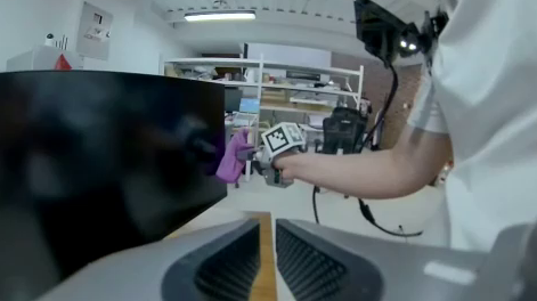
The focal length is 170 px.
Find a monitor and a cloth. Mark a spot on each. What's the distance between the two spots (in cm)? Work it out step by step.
Monitor: at (136, 165), depth ≈ 26.4 cm
Cloth: at (230, 169), depth ≈ 50.4 cm
Difference across the image ≈ 14.0 cm
Depth difference = 50.4 - 26.4 = 24.0 cm
Total distance = sqrt(difference across the image^2 + depth difference^2) = sqrt(14.0^2 + 24.0^2) = 27.8 cm
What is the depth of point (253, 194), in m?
2.009
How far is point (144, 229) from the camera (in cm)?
27.5
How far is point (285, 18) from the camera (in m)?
2.861
